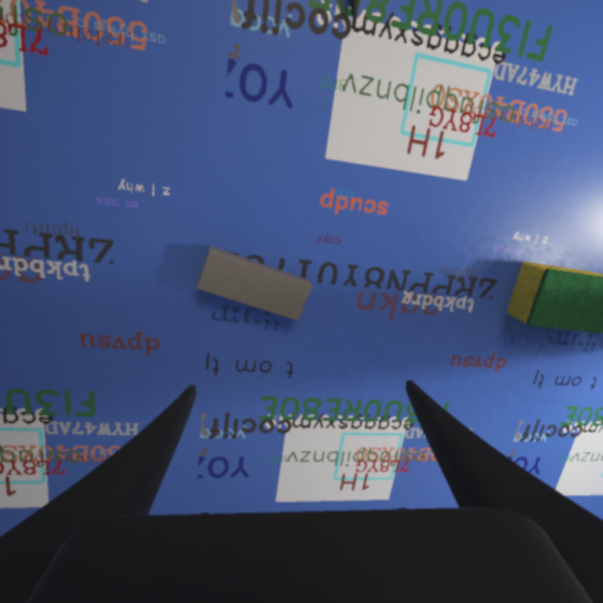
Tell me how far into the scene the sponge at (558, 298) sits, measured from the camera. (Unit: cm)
Roughly 38.7 cm.

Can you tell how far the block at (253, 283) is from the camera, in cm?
It's about 35.0 cm away.

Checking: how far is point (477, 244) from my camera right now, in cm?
Somewhere near 39.6 cm.

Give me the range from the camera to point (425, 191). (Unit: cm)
The depth is 37.1 cm.

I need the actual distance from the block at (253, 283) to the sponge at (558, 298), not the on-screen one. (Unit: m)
0.296 m or so.

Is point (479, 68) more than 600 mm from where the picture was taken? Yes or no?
No

